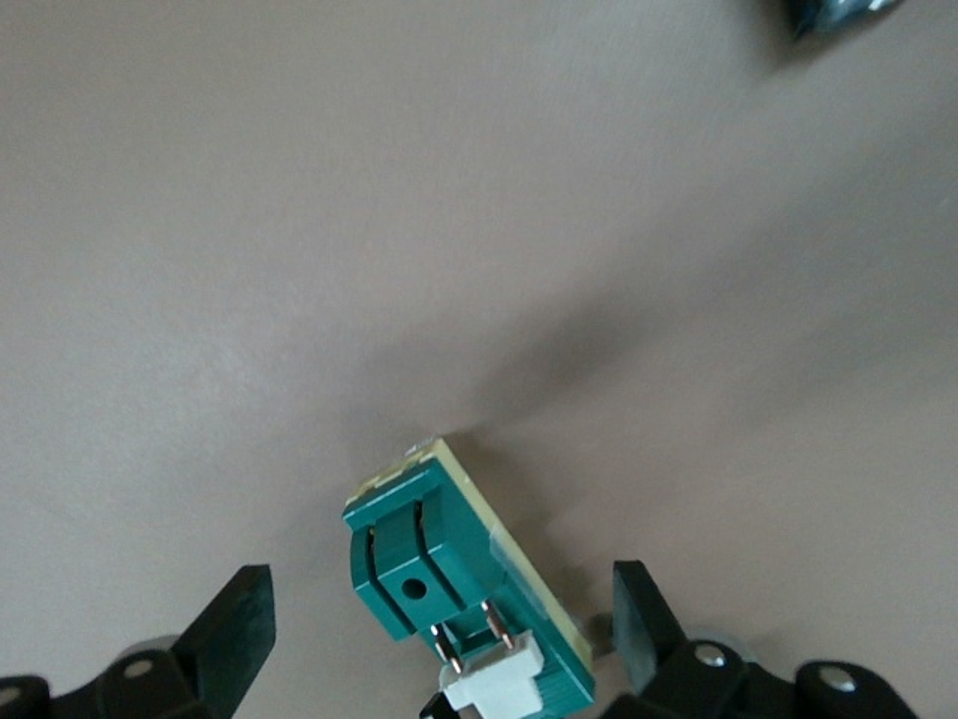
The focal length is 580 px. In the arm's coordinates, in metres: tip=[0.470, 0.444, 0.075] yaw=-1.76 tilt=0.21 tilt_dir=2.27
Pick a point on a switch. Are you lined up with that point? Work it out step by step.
Switch: pixel (434, 562)
Going straight down, the gripper lands at: (478, 459)
Error right in the picture ≈ -0.010 m
Error up in the picture ≈ -0.019 m
Picture right, in the arm's axes = (cos(yaw), sin(yaw)) = (cos(-1.76), sin(-1.76)) = (-0.188, -0.982)
Picture up, in the arm's axes = (-sin(yaw), cos(yaw)) = (0.982, -0.188)
Move = error right · picture right + error up · picture up = -0.010 · (-0.188, -0.982) + (-0.019) · (0.982, -0.188) = (-0.017, 0.013) m
New position = tip + move = (0.470, 0.444) + (-0.017, 0.013) = (0.453, 0.457) m
Distance to move = √((-0.017)² + 0.013²) = 0.021 m
Lined up (within 0.02 m)? 0.021 ≥ 0.02, so no
